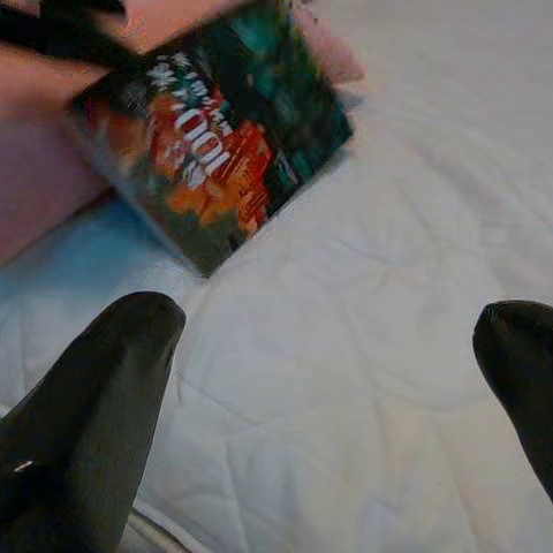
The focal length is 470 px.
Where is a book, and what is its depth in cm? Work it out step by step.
Position in the image: (228, 118)
Endpoints: (166, 44), (272, 216)
Apparent span = √((272 − 166)² + (216 − 44)²) = 202 px
True span ≈ 13.9 cm
Distance = focal length × true span ÷ apparent span = 470 × 13.9 ÷ 202 = 32.3 cm
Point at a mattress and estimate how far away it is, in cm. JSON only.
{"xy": [333, 421], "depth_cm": 25.1}
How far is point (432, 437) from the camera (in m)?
0.24
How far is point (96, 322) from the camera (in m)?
0.08
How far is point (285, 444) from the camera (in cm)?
24.8
